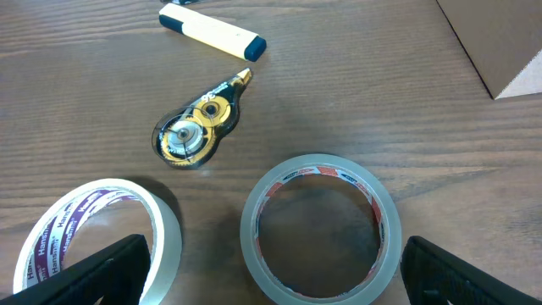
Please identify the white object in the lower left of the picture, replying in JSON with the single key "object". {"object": "roll of tape"}
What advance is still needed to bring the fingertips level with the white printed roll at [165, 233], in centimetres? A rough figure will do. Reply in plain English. Counting only the direction the gripper points, the white printed roll at [165, 233] is ahead of the jaw tips by 5 centimetres.
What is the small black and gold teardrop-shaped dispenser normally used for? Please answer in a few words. Covering up writing mistakes
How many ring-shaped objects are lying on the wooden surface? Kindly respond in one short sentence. There are two ring-shaped objects on the wooden surface.
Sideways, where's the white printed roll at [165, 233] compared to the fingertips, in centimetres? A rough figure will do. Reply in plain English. Seen from the wrist camera, the white printed roll at [165, 233] is offset from the fingertips by 6 centimetres left.
